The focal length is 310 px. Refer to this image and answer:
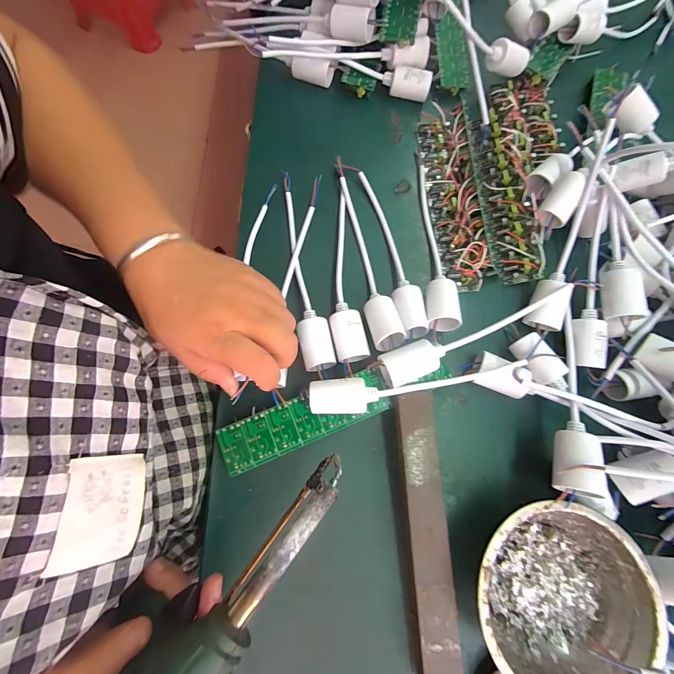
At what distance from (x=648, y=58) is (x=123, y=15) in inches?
70.83

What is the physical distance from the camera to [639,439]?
0.240m

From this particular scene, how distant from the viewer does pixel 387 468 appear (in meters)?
0.269

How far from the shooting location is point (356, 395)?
246 millimetres

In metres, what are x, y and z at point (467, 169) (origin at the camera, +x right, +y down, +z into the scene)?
(0.136, -0.174, 0.323)

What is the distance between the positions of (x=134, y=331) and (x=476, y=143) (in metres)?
0.395

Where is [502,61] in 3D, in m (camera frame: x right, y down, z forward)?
(0.179, -0.298, 0.335)

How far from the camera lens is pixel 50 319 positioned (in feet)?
0.523

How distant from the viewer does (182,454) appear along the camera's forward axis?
248mm

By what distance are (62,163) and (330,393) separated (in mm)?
256

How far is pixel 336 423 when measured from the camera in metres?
0.263

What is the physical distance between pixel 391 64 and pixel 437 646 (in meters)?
0.554

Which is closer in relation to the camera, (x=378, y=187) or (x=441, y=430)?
(x=441, y=430)

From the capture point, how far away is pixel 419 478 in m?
0.244

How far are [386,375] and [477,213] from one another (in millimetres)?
186

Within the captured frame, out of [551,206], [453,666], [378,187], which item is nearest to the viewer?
[453,666]

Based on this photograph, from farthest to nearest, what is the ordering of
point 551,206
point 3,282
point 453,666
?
point 551,206 → point 453,666 → point 3,282

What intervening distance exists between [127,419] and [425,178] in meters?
0.352

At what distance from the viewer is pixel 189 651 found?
152 mm

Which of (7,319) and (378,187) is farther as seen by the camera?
(378,187)

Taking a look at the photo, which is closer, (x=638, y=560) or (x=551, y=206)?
(x=638, y=560)

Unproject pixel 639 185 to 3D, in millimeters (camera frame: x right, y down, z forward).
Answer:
(290, -145, 296)

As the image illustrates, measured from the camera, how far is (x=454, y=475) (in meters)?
0.270
